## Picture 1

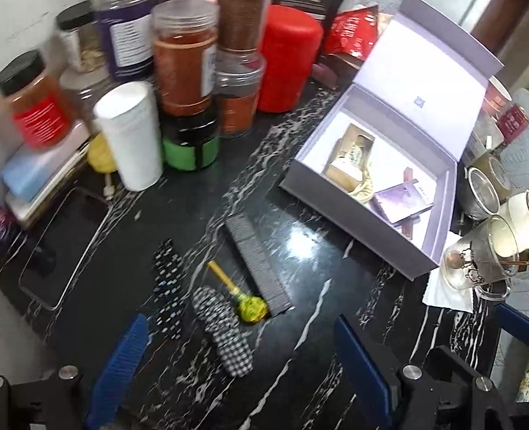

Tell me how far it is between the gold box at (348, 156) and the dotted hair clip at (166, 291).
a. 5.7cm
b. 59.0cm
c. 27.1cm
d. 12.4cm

c

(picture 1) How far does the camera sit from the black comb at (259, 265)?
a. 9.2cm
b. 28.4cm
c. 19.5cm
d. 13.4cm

b

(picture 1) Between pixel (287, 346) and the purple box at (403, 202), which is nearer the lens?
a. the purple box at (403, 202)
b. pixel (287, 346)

b

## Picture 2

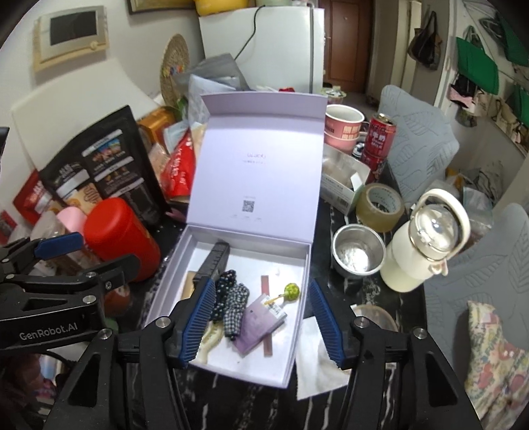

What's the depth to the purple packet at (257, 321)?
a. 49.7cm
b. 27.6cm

b

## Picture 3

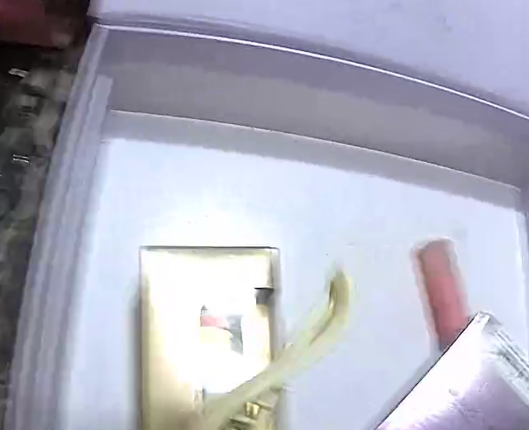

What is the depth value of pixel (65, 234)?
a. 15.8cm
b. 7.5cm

a

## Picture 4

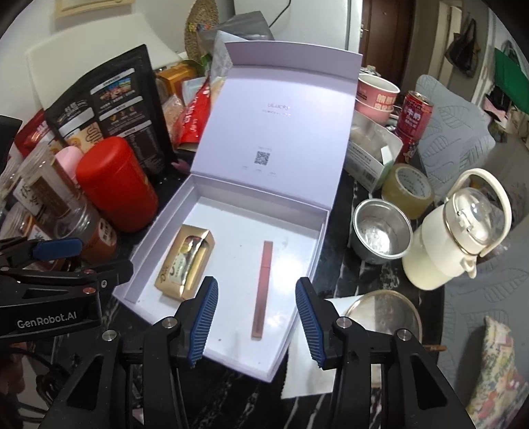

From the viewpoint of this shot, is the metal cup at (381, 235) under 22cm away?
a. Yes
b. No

b

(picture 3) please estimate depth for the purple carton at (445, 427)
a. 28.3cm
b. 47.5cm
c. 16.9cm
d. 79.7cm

c

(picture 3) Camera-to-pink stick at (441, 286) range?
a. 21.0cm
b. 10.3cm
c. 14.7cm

a

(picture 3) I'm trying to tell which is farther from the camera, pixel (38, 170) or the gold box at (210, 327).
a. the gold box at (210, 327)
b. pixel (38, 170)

b

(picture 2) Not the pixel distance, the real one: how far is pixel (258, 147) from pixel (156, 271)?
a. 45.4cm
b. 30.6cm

b

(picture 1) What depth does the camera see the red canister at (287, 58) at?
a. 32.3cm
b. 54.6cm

a

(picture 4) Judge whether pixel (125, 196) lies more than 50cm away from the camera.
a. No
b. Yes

a

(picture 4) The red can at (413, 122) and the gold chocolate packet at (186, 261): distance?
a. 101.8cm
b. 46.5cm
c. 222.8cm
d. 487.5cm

b

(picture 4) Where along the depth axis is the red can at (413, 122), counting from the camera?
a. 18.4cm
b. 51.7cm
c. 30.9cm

c

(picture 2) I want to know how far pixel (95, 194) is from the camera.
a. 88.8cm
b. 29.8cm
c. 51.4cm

b

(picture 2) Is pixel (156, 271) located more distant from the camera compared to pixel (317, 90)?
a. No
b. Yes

a

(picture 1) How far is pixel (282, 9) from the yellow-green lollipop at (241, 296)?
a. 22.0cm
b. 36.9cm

b

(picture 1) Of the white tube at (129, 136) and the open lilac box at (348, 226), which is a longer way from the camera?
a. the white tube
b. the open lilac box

b

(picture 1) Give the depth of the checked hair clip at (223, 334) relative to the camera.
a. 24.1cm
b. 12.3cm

a

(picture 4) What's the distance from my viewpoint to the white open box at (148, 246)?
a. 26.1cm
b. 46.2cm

a

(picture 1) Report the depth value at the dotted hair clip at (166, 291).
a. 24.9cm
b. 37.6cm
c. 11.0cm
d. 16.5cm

a

